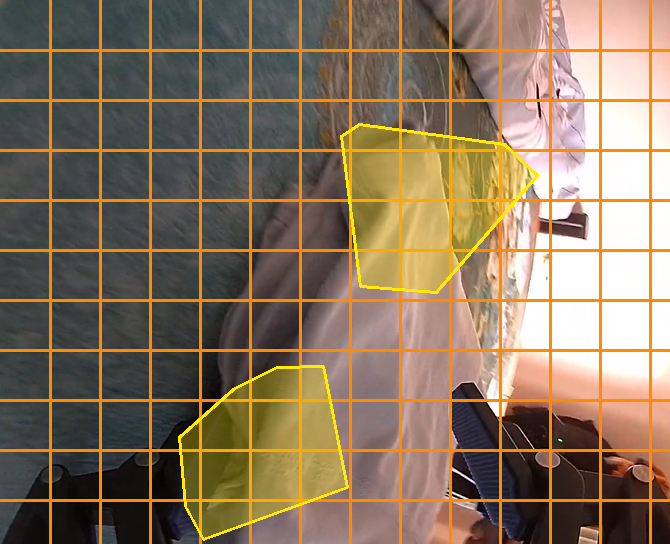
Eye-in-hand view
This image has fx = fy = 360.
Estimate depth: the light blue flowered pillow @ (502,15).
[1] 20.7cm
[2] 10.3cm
[1] 20.7cm
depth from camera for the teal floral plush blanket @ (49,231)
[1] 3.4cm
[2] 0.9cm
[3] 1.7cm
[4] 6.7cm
[4] 6.7cm
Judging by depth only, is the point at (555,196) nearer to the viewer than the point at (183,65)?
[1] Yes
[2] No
[2] No
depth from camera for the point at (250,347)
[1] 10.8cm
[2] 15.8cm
[1] 10.8cm
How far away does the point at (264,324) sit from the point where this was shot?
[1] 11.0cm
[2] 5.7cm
[1] 11.0cm
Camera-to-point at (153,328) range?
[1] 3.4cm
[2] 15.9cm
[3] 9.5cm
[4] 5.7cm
[3] 9.5cm
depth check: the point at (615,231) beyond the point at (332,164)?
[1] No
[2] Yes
[2] Yes
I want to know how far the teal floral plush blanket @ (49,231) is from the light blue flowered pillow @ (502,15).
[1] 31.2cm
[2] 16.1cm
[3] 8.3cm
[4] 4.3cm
[1] 31.2cm
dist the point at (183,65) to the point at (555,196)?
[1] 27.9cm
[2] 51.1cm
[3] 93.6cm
[3] 93.6cm
